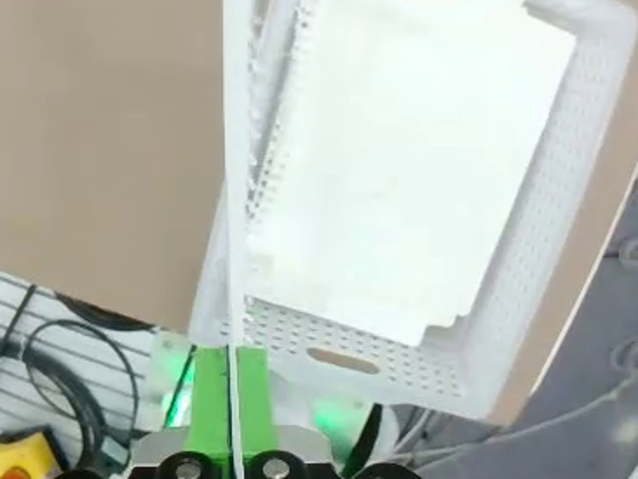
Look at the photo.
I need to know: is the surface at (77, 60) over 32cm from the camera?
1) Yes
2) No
1

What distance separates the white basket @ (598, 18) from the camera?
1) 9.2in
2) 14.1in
2

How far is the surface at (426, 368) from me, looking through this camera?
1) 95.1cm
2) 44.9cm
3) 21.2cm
2

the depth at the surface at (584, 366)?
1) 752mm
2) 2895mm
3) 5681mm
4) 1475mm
4

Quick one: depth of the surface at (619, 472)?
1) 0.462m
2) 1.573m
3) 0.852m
2

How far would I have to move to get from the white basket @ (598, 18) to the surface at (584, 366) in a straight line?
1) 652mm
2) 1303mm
2

